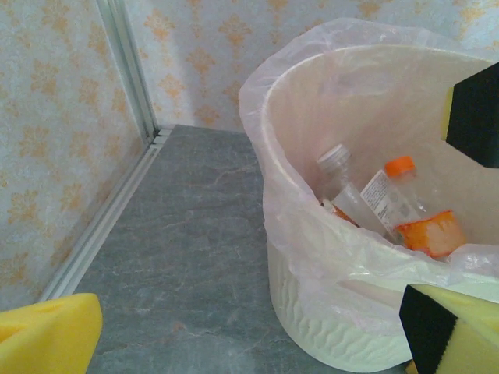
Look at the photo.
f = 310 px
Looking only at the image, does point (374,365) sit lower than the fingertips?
yes
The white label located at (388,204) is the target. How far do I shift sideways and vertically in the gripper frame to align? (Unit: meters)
right by 0.166; down by 0.105
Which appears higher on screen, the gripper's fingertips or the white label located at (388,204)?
the white label located at (388,204)
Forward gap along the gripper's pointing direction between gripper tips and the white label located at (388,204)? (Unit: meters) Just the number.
0.253
